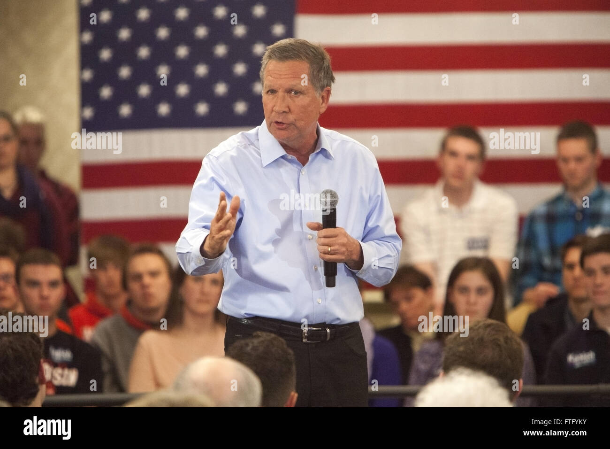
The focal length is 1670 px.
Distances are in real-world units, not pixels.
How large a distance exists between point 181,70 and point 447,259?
2172mm

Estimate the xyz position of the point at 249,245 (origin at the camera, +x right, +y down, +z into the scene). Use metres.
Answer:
(-0.17, 0.06, 4.98)

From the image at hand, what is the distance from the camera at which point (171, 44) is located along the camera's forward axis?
1037cm

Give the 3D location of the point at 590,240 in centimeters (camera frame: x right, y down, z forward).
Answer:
(134, 8, 784)

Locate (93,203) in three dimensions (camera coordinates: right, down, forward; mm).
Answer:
(-1339, -132, 10547)

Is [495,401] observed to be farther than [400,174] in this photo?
No

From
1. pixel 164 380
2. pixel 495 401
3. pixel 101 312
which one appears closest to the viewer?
pixel 495 401

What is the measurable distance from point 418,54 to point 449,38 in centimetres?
22

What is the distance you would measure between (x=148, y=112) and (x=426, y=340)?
2.94 m

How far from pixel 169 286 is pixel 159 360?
0.70 meters

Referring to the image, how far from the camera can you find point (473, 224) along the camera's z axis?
31.0 feet

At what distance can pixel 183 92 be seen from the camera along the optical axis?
1040 centimetres

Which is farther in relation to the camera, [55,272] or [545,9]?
[545,9]

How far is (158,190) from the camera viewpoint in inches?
411

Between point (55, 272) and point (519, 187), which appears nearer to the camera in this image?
point (55, 272)

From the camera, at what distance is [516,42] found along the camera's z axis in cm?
1048

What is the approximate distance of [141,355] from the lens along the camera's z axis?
25.3 feet

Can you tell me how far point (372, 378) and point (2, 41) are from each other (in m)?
4.35

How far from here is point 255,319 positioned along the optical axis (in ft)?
16.2

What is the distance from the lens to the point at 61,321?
8070 mm

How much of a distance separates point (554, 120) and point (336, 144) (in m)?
5.37

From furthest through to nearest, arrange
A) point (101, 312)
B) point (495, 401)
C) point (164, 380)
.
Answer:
point (101, 312) > point (164, 380) > point (495, 401)

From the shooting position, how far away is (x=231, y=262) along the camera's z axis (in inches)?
198
